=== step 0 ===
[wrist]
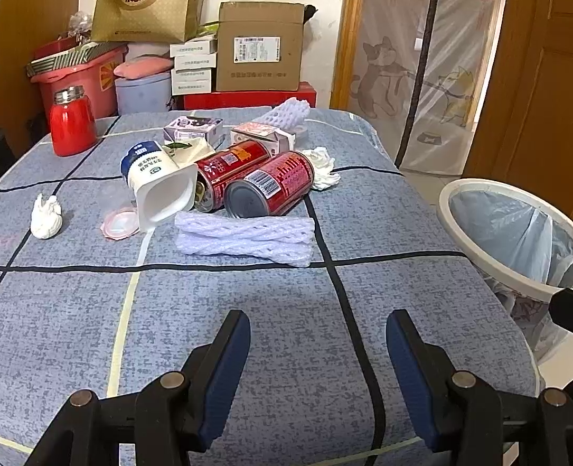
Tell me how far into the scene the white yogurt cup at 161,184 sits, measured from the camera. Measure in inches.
10.4
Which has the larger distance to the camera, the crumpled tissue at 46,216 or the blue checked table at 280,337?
crumpled tissue
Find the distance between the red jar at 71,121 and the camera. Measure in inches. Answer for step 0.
16.0
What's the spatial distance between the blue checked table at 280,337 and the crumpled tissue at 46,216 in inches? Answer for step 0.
10.1
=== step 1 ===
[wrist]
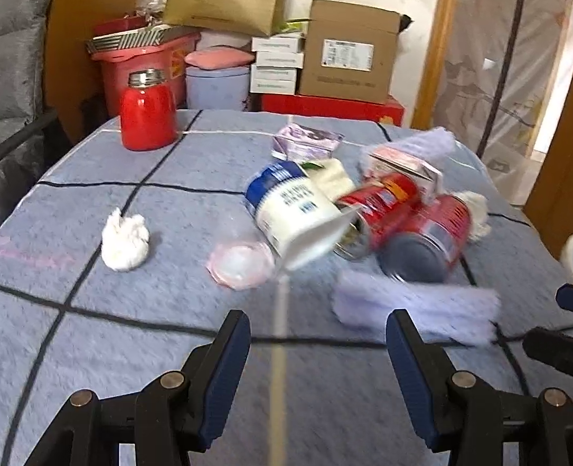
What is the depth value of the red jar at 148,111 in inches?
14.8
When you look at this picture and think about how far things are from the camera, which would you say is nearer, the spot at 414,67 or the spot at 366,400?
spot at 366,400
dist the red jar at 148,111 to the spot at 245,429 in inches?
15.0
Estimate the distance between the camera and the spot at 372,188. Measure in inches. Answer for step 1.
9.9
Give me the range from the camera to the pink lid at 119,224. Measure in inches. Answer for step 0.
11.4
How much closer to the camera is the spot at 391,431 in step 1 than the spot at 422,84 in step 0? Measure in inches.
45.6
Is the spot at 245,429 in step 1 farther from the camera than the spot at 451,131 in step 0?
no
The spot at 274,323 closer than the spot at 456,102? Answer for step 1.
yes
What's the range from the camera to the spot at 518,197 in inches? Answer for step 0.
15.9
